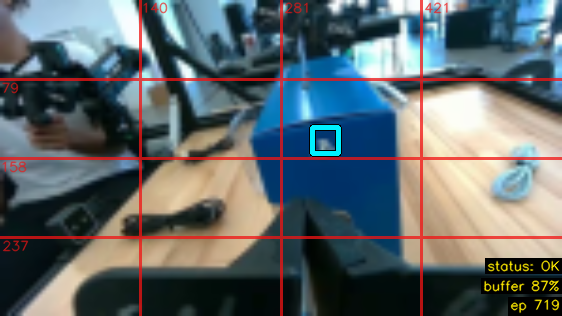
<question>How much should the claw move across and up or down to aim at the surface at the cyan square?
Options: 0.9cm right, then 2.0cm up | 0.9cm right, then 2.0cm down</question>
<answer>0.9cm right, then 2.0cm up</answer>
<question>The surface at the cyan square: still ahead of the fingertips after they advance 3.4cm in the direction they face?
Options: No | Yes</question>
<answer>No</answer>
